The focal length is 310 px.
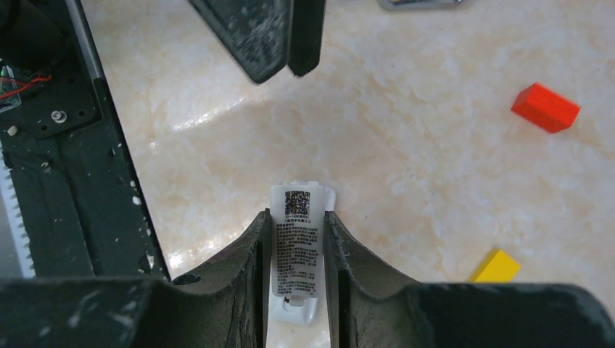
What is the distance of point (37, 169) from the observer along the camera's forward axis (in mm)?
320

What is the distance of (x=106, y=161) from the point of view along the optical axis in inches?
12.86

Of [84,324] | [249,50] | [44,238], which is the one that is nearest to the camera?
[84,324]

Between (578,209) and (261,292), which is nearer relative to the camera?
(261,292)

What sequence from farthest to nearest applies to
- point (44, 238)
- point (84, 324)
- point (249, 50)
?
point (44, 238)
point (249, 50)
point (84, 324)

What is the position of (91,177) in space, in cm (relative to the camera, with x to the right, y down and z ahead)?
(-22.5, 0.1, 32.3)

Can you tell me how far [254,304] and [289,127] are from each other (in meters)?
0.27

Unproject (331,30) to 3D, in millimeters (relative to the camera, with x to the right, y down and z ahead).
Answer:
(26, -165, 352)

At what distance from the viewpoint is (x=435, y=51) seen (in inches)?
13.67

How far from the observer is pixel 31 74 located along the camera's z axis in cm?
32.7

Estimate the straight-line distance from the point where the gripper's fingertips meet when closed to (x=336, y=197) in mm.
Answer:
176

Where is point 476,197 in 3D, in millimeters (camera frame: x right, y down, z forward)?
(173, 22, 321)

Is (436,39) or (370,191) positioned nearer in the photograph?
(370,191)

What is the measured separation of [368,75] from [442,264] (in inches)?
8.34

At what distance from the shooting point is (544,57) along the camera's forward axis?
34.5 centimetres

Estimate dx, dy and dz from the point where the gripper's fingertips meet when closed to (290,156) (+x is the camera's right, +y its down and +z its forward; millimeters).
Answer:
(-14, -41, 180)

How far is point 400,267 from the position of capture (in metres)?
0.31

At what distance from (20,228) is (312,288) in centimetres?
33.7

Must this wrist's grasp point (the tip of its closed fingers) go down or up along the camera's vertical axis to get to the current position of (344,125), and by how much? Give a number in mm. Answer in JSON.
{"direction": "up", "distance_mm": 75}

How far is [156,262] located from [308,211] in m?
0.24

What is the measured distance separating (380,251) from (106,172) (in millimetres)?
294

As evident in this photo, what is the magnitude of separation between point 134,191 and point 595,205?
476 mm

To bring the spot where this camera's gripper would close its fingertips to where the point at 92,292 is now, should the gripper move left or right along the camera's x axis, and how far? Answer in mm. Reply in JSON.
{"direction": "left", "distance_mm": 19}

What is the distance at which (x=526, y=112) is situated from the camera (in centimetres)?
32.5

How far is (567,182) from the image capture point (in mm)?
323

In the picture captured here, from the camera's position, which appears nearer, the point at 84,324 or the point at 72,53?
the point at 84,324

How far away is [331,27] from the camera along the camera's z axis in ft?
1.16
